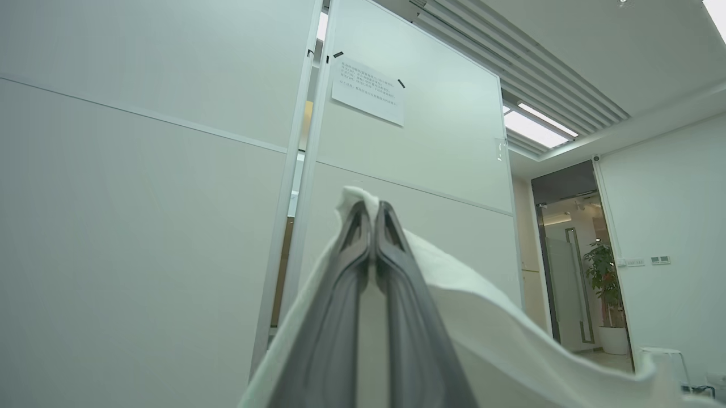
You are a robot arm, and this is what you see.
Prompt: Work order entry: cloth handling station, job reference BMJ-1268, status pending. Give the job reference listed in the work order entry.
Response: The job reference is BMJ-1268.

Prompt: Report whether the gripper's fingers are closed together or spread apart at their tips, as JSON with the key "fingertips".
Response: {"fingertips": "closed together"}

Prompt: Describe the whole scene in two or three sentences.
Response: A gripper with dark grey fingers holds up a piece of white fabric in an indoor room. Behind it stand tall pale panels, one with a sheet of printed paper taped near its top. On the right, a doorway leads to another area with a green potted plant, and bright ceiling lights are overhead.

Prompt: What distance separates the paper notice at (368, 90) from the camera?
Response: 103.1 centimeters

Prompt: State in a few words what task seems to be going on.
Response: Gripping and lifting white cloth

